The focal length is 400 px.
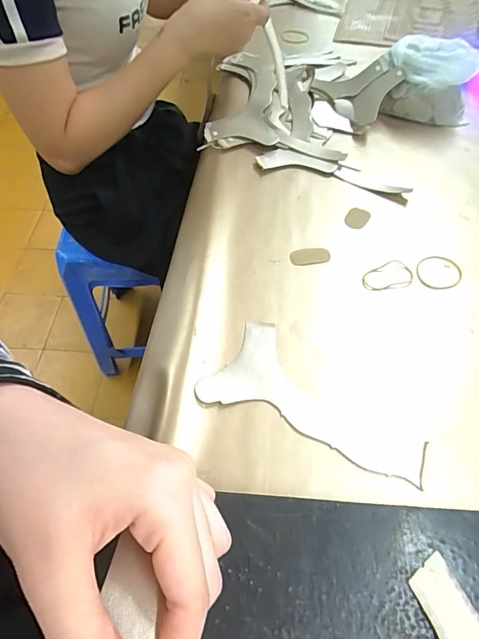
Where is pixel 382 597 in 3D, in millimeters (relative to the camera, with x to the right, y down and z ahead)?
(88, 172, 246)

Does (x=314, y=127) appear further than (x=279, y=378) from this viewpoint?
Yes

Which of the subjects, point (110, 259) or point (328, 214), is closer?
point (328, 214)

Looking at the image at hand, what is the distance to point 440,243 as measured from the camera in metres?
0.419

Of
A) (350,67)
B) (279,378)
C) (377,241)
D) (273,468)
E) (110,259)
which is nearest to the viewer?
(273,468)

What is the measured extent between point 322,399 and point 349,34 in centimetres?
61.3

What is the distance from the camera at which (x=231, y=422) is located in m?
0.331

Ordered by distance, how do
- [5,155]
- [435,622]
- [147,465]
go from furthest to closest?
[5,155], [435,622], [147,465]

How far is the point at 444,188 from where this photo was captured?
461mm

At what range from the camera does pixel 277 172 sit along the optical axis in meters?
0.489

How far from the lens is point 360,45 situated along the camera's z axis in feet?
2.053

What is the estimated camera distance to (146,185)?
2.164 ft

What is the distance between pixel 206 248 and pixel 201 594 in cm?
33.5

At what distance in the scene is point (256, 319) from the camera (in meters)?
0.381

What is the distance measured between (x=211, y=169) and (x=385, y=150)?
0.222 meters

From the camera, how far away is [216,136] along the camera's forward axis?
20.46 inches

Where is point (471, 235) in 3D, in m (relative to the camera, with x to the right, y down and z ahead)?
(0.247, -0.090, 0.424)

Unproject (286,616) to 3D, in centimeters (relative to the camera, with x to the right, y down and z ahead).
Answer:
(2.9, 18.1, 24.3)

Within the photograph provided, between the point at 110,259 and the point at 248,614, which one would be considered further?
the point at 110,259

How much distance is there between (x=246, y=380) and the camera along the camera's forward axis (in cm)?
35.1

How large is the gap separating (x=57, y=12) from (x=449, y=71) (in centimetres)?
46.0

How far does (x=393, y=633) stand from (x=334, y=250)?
31.9cm

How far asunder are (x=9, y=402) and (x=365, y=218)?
395 millimetres
